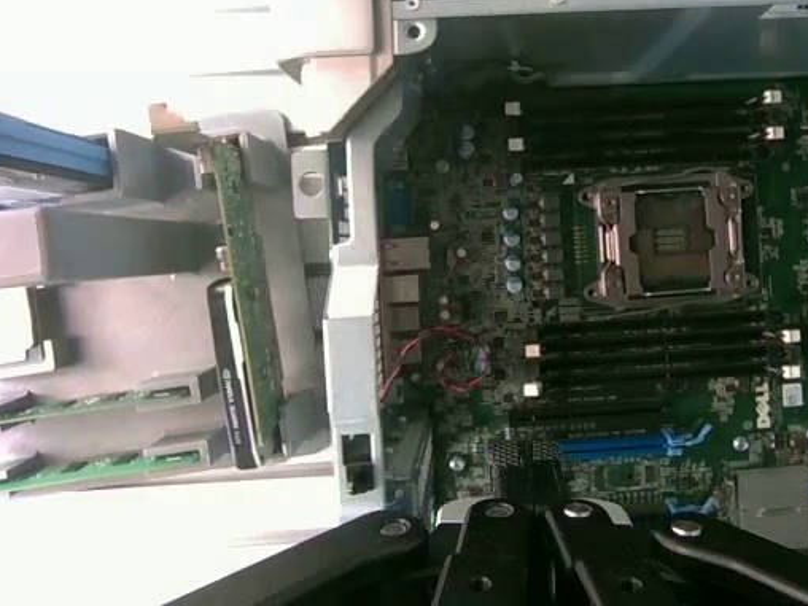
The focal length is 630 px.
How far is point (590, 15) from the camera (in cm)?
22.8
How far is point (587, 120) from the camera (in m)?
0.36
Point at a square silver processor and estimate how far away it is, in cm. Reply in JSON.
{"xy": [673, 248], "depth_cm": 36.0}
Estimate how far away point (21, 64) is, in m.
0.38
